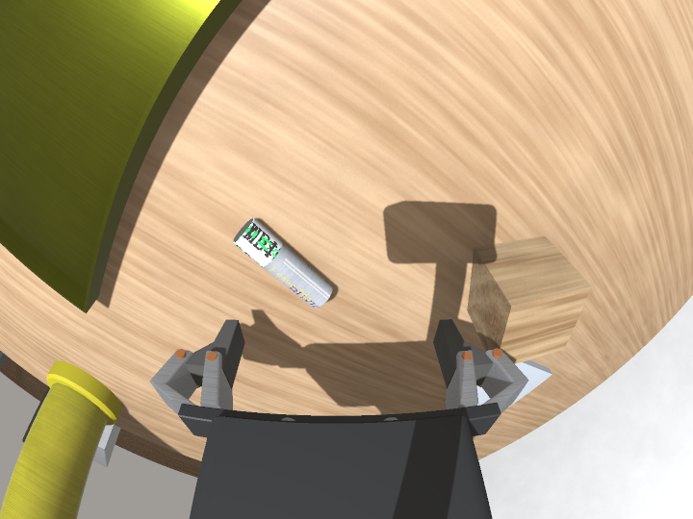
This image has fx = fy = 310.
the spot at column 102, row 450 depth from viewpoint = 36.1 in
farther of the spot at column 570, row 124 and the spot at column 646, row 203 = The spot at column 646, row 203
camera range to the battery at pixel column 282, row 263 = 5.2 in
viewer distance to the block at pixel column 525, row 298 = 4.4 in
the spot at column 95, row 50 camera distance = 3.1 in
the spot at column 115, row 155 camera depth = 4.2 in
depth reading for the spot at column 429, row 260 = 5.9 in
